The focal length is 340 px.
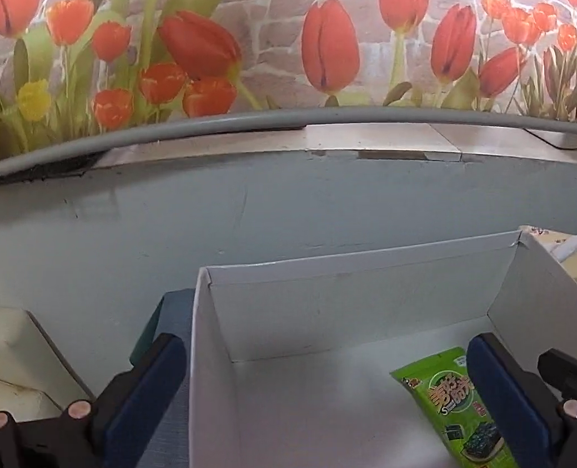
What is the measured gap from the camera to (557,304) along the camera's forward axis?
22.2cm

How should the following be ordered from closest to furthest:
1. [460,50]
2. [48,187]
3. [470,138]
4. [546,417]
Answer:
1. [546,417]
2. [460,50]
3. [48,187]
4. [470,138]

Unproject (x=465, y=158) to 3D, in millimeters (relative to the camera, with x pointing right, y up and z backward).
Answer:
(231, 101, -402)

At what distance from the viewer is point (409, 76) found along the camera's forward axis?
0.334 meters

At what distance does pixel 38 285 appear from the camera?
489 mm

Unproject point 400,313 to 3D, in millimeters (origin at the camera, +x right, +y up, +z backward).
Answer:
(101, -73, -294)

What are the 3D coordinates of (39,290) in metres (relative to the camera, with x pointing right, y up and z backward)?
(-0.458, -0.099, -0.496)

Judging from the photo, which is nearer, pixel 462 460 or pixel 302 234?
pixel 462 460

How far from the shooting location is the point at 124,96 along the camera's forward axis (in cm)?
30.6

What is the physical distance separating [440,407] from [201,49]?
0.390m

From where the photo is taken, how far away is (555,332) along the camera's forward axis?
0.223m

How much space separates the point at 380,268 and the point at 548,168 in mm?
379

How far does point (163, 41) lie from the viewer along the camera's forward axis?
0.282 m

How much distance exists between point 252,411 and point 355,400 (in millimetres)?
89

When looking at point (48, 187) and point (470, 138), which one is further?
point (470, 138)

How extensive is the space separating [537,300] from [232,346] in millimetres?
283

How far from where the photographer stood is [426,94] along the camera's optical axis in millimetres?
349

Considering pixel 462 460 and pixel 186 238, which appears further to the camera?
pixel 186 238

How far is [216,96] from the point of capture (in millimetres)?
325

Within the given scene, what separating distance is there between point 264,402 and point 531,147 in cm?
53.0

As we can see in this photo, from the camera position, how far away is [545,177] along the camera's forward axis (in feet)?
1.357

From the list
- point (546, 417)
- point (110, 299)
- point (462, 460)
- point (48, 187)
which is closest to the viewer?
point (546, 417)

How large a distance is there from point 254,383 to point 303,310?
0.276ft
